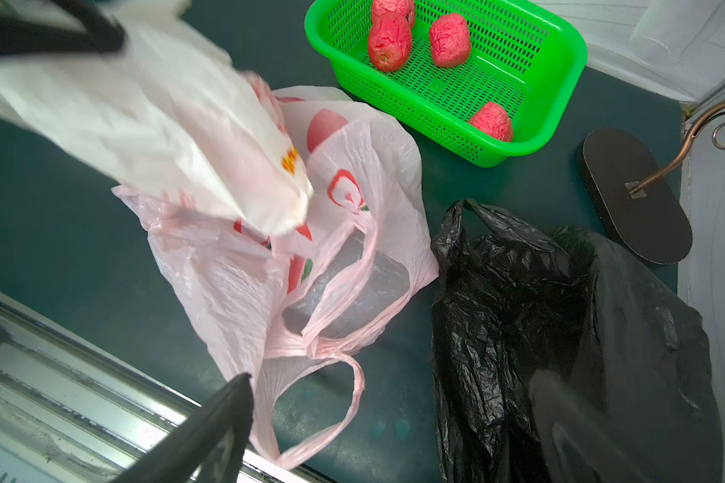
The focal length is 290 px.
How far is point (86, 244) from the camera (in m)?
0.373
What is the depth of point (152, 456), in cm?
6.0
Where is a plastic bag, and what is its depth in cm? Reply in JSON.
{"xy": [562, 286], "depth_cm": 31.0}
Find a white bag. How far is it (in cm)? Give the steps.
Position in the image: (173, 121)
Edge pixels: (119, 181), (194, 30)
Apparent span = √((194 - 119)² + (181 - 30)²) = 169 px
Actual span ≈ 10.7 cm
Depth = focal length × actual span / apparent span = 290 × 10.7 / 169 = 18.4 cm
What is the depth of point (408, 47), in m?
0.471
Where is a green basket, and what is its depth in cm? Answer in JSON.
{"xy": [522, 70], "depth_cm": 50.9}
